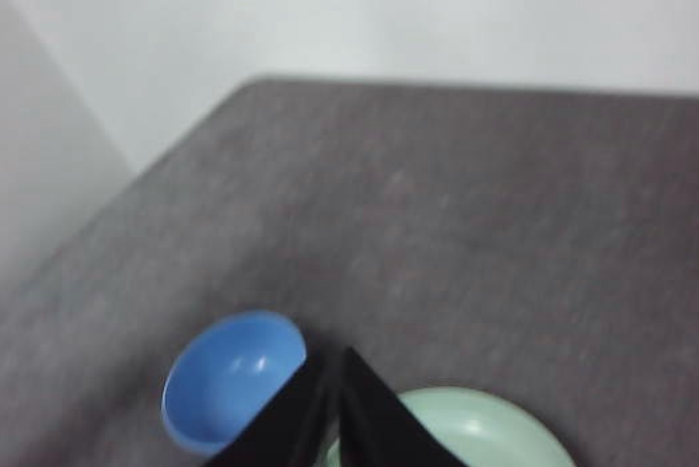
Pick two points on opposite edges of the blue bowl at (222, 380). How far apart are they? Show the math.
Physical span: about 13.8 cm
Edge pixels: (172, 436), (280, 315)
Apparent span = sqrt((280 - 172)^2 + (436 - 315)^2) = 162 px
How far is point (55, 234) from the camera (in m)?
1.536
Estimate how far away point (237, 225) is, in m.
0.777
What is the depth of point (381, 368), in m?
0.553
